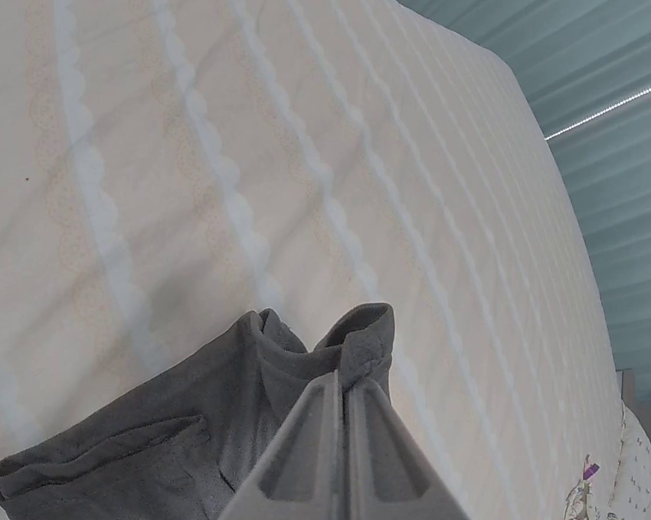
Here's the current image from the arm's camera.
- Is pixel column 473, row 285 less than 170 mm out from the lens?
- Nope
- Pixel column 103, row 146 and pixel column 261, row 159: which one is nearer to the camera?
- Pixel column 103, row 146
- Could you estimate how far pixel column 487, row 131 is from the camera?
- 503 mm
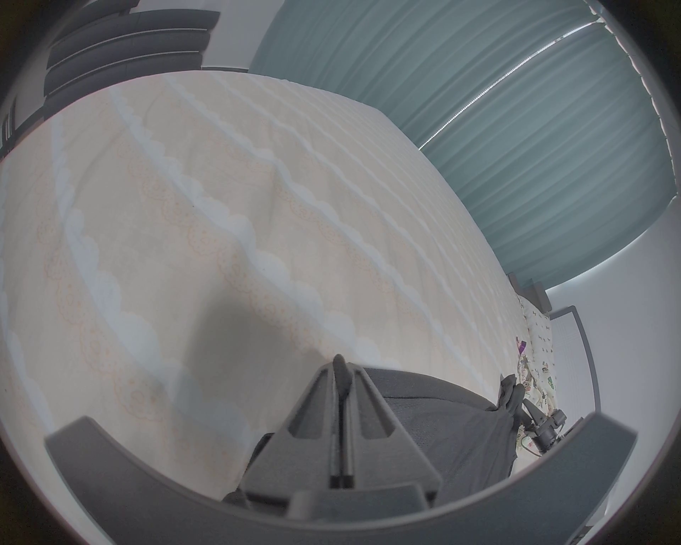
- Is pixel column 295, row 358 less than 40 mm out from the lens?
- Nope
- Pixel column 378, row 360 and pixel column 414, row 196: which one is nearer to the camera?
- Pixel column 378, row 360
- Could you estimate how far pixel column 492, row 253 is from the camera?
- 897 mm
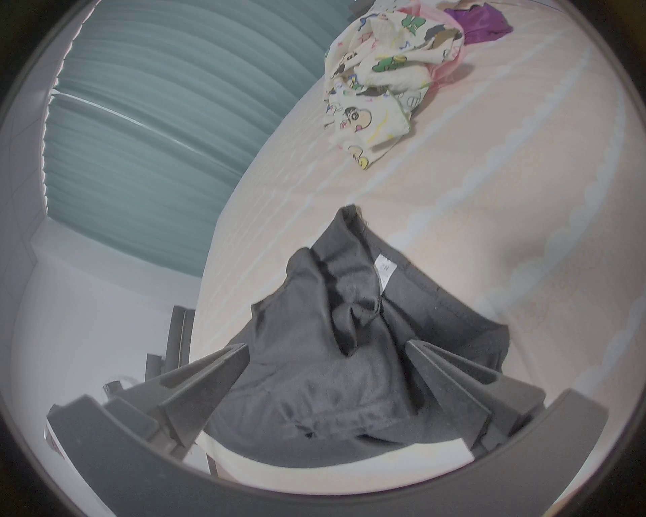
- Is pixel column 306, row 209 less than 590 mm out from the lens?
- Yep
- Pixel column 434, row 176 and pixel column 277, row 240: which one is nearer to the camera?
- Pixel column 434, row 176
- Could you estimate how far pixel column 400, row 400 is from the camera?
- 83 mm
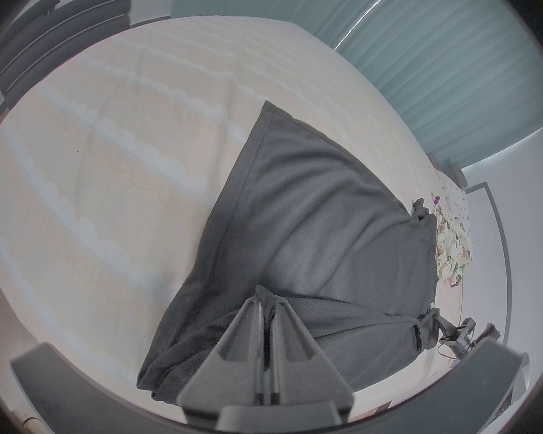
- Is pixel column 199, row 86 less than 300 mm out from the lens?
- Yep
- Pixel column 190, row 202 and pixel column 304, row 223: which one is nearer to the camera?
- Pixel column 190, row 202
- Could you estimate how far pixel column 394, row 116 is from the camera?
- 661 mm
